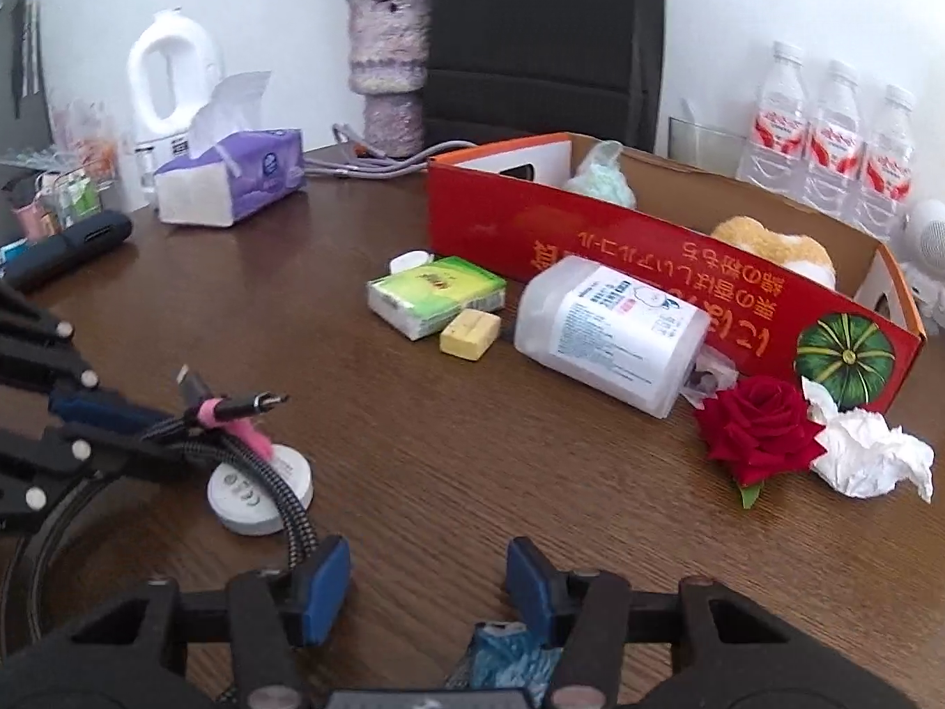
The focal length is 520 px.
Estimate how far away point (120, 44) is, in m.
1.079
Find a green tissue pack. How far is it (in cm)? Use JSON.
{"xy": [435, 293], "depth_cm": 27.7}
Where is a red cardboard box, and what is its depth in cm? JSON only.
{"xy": [637, 251], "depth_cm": 26.2}
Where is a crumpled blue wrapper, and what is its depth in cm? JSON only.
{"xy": [501, 655], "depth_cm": 12.7}
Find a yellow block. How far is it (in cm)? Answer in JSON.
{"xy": [471, 334], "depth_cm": 26.1}
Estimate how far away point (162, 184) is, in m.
0.415
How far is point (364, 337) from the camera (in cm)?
28.0
